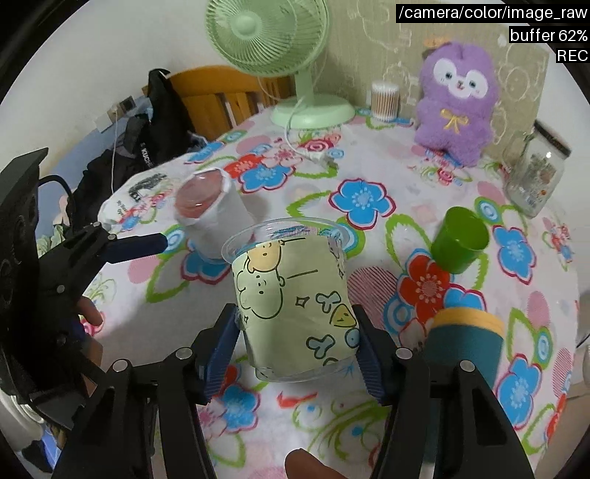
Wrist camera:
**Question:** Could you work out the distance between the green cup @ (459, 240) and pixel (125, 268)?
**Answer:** 389mm

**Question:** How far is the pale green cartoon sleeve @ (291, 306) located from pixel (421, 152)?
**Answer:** 345mm

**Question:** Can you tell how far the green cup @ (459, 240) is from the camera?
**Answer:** 165mm

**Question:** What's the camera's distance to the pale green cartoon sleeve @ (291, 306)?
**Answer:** 90mm

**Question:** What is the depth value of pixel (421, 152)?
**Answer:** 299mm

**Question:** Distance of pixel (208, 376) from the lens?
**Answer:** 66mm

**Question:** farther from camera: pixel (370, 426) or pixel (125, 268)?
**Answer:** pixel (125, 268)

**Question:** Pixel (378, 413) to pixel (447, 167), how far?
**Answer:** 338mm

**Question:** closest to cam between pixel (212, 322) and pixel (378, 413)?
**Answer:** pixel (378, 413)

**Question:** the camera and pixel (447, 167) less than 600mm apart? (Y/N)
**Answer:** Y

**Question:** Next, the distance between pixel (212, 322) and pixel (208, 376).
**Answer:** 138mm

